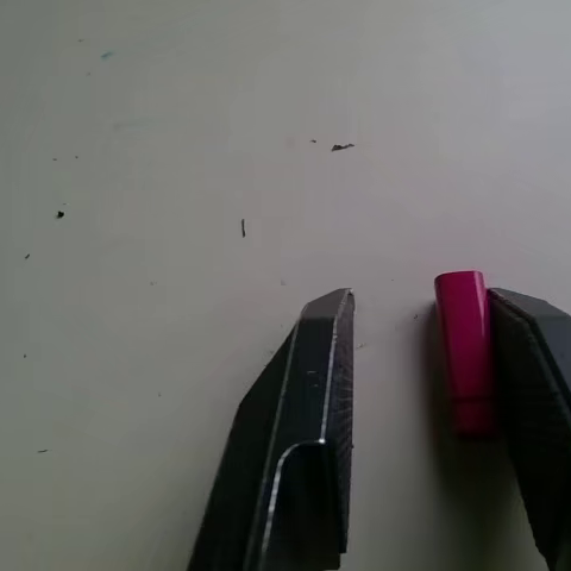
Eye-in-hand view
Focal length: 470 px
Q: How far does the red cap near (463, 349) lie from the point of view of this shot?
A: 9 cm or so.
